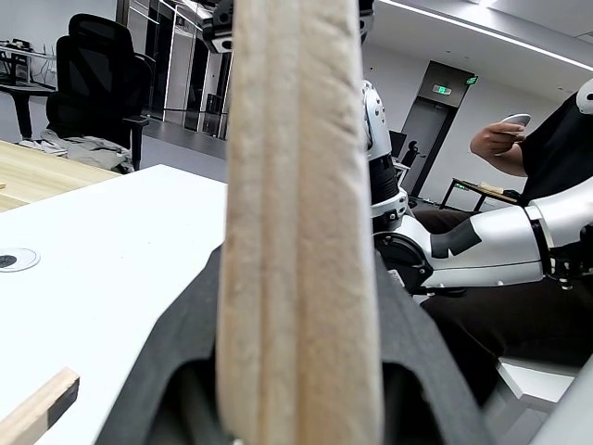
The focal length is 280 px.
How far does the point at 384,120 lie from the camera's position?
258mm

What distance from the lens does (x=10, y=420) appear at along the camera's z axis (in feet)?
0.359

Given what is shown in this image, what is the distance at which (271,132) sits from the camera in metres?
0.057

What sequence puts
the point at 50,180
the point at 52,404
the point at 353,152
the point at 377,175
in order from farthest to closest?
the point at 50,180 > the point at 377,175 > the point at 52,404 > the point at 353,152

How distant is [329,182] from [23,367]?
37.6cm

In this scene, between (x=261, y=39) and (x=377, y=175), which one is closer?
(x=261, y=39)

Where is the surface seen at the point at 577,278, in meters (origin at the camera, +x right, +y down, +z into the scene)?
(0.269, 0.048, 0.266)

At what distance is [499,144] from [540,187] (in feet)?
0.458

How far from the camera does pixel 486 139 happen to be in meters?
0.704

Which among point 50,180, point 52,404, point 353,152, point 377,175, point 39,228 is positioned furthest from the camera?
point 50,180

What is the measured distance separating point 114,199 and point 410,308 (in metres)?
0.744

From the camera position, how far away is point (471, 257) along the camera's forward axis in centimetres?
28.0

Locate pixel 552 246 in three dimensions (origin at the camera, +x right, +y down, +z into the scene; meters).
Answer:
(0.240, 0.016, 0.261)

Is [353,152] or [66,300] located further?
[66,300]

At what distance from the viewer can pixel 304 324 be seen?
0.051m

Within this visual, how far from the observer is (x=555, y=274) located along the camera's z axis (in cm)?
26.8

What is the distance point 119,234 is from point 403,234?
50.5 centimetres

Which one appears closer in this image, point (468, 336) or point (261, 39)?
point (261, 39)

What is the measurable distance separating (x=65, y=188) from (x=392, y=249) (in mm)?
734

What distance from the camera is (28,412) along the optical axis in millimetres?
115

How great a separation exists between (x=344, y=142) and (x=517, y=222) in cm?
29.8

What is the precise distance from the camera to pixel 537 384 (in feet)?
1.499

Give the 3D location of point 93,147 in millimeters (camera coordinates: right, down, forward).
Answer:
(-1150, -461, 1608)
